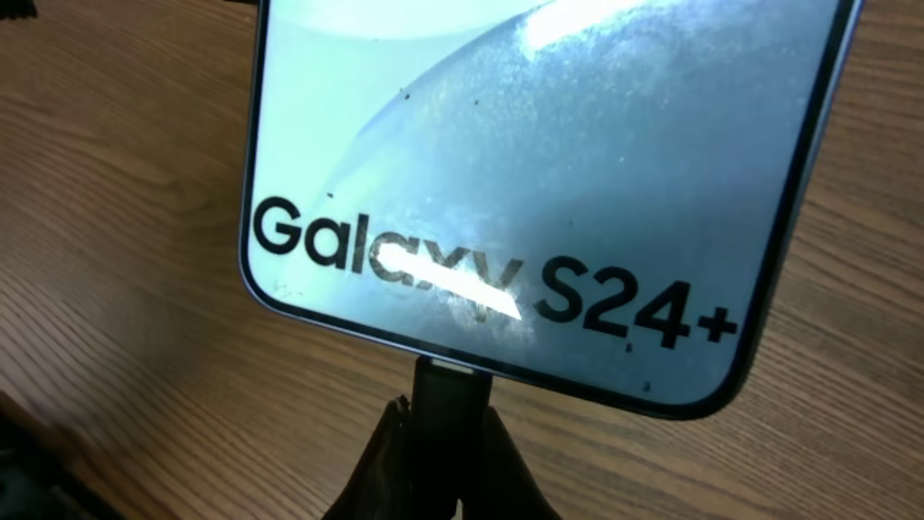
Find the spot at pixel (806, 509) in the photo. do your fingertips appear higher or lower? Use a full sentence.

In the photo, the fingertips appear higher than the spot at pixel (806, 509).

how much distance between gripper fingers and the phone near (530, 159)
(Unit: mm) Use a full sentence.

The separation between the fingertips and the phone near (530, 159) measures 59mm.

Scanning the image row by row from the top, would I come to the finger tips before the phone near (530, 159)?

No.

